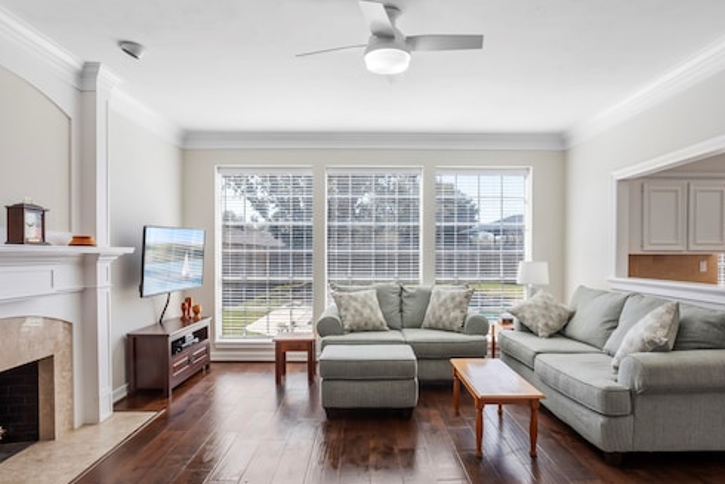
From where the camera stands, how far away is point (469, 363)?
12.6 ft

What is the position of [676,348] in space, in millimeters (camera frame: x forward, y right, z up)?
(3085, 2192, -744)

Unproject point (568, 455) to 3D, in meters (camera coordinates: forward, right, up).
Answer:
(2.97, 1.39, -1.43)

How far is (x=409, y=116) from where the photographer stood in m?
4.97

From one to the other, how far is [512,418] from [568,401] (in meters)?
0.57

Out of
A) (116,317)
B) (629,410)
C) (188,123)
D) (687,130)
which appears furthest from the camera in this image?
(188,123)

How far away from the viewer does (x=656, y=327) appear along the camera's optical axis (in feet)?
9.98

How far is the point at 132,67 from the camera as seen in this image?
3.77 meters

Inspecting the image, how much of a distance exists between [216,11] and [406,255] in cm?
370

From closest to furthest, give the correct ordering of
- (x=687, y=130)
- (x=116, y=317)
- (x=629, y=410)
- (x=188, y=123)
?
(x=629, y=410) < (x=687, y=130) < (x=116, y=317) < (x=188, y=123)

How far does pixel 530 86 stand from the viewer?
160 inches

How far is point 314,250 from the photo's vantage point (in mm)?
5819

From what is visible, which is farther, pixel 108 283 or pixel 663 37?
pixel 108 283

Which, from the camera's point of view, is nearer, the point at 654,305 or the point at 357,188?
the point at 654,305

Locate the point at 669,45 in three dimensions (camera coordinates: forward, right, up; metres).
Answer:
(3.18, 2.13, 1.36)

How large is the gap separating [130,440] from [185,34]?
2.85 meters

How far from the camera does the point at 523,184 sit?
591 centimetres

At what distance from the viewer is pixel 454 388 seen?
151 inches

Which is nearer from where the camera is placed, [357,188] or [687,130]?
[687,130]

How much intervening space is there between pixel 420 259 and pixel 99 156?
3.62 metres

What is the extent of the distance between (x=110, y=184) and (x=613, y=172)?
15.5 ft

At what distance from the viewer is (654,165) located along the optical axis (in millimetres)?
3870

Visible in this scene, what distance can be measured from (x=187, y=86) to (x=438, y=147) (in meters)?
2.95
